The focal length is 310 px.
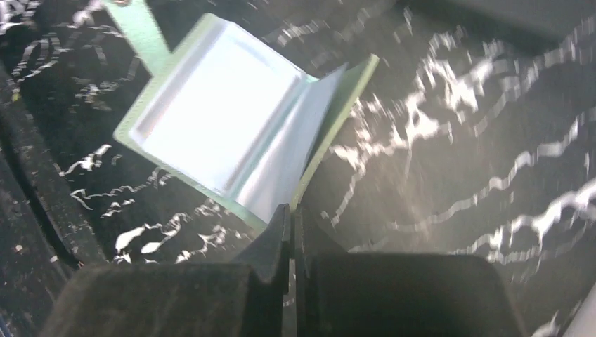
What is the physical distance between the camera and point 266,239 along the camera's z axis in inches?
3.85

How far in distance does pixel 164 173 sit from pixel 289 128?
9.8cm

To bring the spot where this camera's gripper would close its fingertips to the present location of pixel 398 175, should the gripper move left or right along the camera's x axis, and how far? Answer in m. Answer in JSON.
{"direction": "right", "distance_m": 0.074}

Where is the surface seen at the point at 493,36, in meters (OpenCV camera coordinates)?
(0.123, -0.086, 0.191)

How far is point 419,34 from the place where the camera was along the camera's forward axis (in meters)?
0.200

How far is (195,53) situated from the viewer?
18.6 centimetres

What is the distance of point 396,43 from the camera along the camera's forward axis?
7.94 inches

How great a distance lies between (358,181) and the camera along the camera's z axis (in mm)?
204

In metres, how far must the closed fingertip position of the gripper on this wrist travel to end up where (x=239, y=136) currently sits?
0.063

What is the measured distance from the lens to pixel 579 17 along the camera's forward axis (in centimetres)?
16.8

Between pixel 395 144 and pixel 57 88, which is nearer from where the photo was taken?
pixel 395 144

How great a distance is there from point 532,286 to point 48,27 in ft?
1.264

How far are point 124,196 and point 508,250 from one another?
0.873ft

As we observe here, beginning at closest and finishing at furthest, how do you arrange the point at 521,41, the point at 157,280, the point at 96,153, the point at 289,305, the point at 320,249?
the point at 157,280, the point at 289,305, the point at 320,249, the point at 521,41, the point at 96,153

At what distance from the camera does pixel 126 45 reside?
0.220 metres

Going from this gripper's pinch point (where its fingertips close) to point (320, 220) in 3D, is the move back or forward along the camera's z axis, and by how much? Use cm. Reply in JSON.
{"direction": "forward", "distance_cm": 5.7}

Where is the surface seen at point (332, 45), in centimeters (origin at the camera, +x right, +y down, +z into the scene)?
(2.3, -8.6, 20.6)

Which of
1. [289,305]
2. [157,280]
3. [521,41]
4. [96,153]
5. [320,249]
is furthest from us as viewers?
[96,153]

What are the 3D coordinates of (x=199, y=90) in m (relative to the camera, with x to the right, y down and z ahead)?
(-0.060, -0.050, 0.185)

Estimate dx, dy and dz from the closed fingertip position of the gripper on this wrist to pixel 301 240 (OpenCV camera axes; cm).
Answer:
(0.9, 0.4, -5.3)

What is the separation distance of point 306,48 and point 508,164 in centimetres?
15.3

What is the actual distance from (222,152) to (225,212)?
0.048 metres

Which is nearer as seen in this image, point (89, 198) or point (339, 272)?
point (339, 272)

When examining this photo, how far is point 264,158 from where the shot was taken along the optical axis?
0.191m

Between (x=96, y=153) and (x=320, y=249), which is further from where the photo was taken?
(x=96, y=153)

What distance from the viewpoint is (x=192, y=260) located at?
0.707 feet

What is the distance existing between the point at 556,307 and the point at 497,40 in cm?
17.5
